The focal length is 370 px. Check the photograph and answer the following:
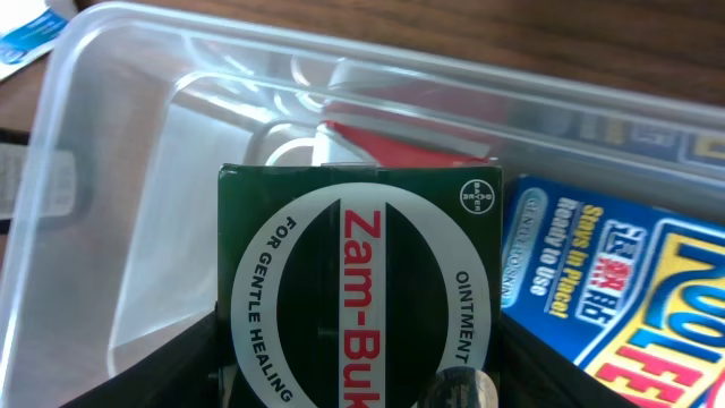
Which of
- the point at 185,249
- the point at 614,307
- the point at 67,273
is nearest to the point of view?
the point at 67,273

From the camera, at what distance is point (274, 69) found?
99 mm

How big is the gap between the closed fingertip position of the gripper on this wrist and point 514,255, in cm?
7.1

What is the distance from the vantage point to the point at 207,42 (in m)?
0.088

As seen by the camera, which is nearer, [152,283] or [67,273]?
[67,273]

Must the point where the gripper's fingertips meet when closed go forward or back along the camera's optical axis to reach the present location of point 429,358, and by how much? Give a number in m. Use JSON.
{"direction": "back", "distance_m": 0.019}

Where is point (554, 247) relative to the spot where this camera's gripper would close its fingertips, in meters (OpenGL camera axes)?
(0.070, 0.019, -0.036)

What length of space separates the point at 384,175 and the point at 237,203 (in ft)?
0.103

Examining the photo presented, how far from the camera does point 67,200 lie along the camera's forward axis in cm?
10.0

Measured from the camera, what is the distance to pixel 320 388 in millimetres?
75

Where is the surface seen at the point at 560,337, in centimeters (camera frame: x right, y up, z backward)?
(7.2, -4.8, -13.1)

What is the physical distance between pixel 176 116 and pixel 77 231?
48 millimetres

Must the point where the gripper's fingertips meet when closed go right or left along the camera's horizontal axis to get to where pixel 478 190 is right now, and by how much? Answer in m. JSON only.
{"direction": "right", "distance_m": 0.025}

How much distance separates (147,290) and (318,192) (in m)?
0.101

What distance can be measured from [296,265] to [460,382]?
0.040 meters

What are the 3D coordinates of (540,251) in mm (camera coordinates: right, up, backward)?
(65, -18, -132)

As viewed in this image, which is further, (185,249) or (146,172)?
(185,249)

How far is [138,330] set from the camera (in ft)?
0.451

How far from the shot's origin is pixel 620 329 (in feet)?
0.417

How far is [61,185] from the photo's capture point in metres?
0.097

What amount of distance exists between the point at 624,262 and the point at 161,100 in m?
0.166

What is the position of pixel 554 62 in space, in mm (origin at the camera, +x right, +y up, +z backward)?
(86, 61, -161)

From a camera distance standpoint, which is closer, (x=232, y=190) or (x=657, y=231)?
(x=232, y=190)

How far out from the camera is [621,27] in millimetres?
155

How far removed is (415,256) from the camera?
0.251 ft

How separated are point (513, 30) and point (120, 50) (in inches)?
6.04

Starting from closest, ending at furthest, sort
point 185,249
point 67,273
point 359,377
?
point 359,377, point 67,273, point 185,249
